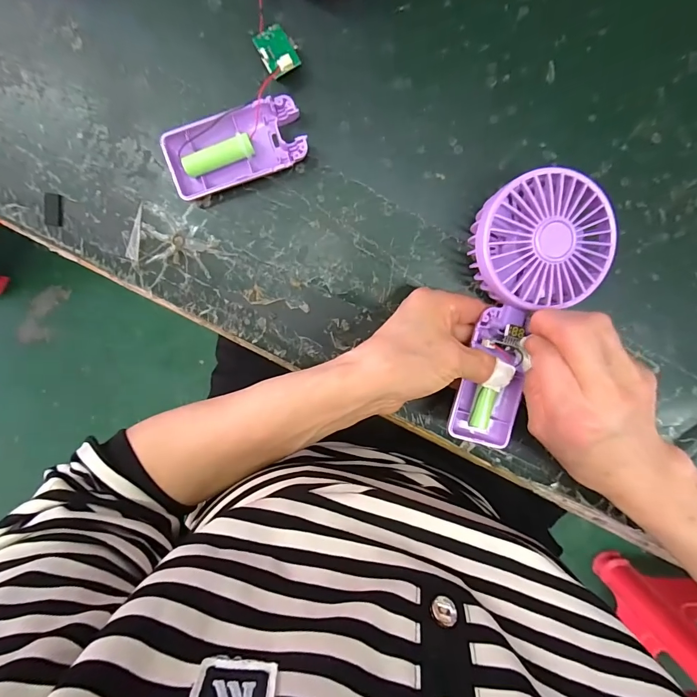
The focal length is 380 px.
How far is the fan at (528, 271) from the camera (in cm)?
25.3
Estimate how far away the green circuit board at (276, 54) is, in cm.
24.3
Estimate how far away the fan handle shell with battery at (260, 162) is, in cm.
26.1
